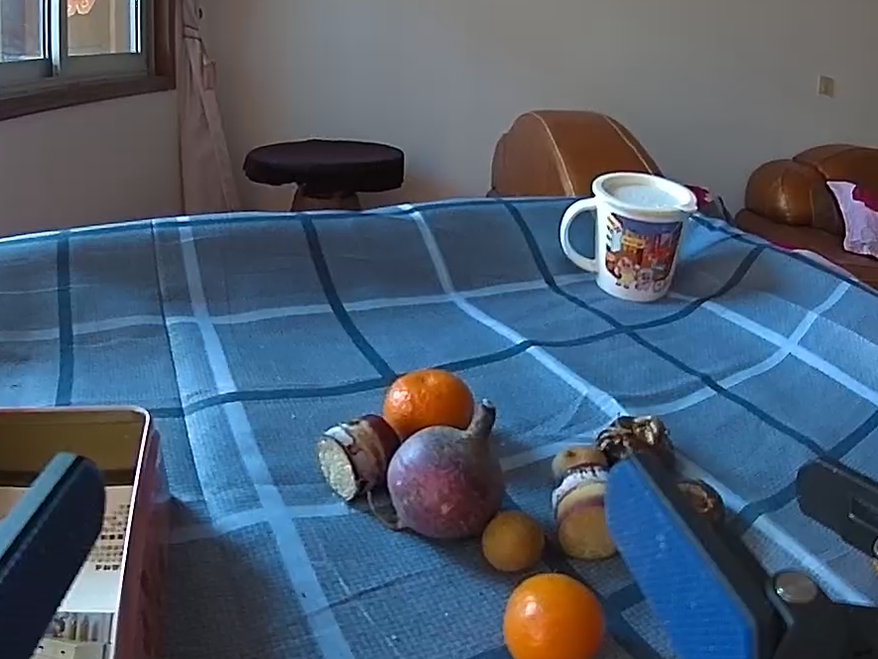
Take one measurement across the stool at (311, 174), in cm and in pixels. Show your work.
True size ≈ 57.2 cm
Endpoints: (246, 176), (403, 173)
Size in pixels = sqrt((403 - 246)^2 + (176 - 173)^2) = 157 px
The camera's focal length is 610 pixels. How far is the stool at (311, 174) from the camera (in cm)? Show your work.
Depth = focal length * true size / size in pixels = 610 * 57.2 / 157 = 222.2 cm
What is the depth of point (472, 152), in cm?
254.8
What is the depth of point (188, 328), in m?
0.425
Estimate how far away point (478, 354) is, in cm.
41.6
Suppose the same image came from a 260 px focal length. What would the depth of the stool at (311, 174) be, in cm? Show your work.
Depth = focal length * true size / size in pixels = 260 * 57.2 / 157 = 94.7 cm
